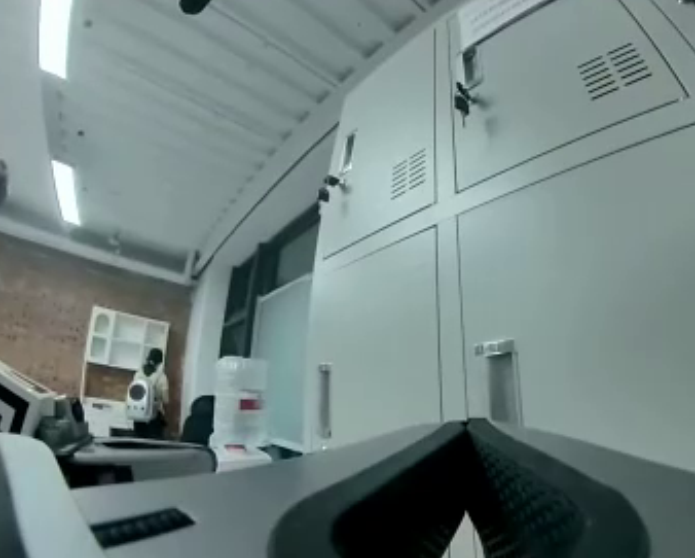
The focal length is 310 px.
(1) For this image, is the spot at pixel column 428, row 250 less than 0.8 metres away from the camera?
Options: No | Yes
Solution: Yes
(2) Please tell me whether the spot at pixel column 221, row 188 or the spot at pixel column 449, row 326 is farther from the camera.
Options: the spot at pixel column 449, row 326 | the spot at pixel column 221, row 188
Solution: the spot at pixel column 221, row 188
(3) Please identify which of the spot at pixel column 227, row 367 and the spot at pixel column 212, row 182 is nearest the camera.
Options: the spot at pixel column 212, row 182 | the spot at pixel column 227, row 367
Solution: the spot at pixel column 227, row 367
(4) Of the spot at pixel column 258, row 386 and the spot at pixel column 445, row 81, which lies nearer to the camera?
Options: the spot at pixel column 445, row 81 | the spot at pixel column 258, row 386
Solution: the spot at pixel column 445, row 81
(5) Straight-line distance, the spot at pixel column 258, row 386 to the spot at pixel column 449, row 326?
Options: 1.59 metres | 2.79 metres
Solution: 1.59 metres
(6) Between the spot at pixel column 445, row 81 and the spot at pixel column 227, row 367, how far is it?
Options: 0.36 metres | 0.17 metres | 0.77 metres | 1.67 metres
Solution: 1.67 metres
